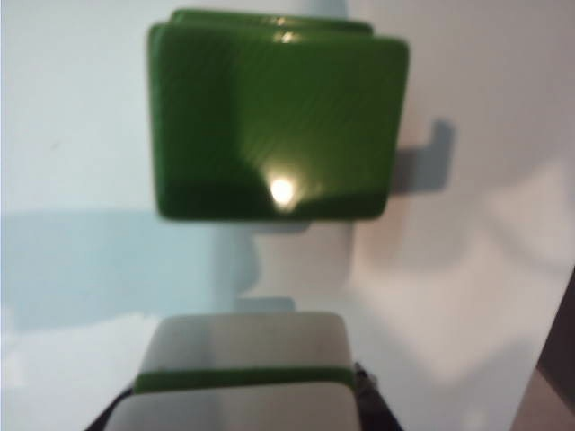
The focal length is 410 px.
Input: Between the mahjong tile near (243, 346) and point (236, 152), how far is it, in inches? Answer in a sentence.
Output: The real-world distance between point (236, 152) and the mahjong tile near (243, 346) is approximately 1.7 inches.
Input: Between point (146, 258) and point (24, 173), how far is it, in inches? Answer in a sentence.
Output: The real-world distance between point (24, 173) and point (146, 258) is approximately 1.5 inches.
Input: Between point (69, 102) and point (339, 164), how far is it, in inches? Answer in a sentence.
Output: The real-world distance between point (339, 164) and point (69, 102) is approximately 2.9 inches.
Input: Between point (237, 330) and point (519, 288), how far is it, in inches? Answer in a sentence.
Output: The real-world distance between point (519, 288) and point (237, 330) is approximately 4.4 inches.
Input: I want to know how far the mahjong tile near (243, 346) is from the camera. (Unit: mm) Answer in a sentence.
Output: The camera is separated from the mahjong tile near (243, 346) by 87 millimetres.
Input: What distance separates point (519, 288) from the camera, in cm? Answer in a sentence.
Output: Point (519, 288) sits 14.9 centimetres from the camera.
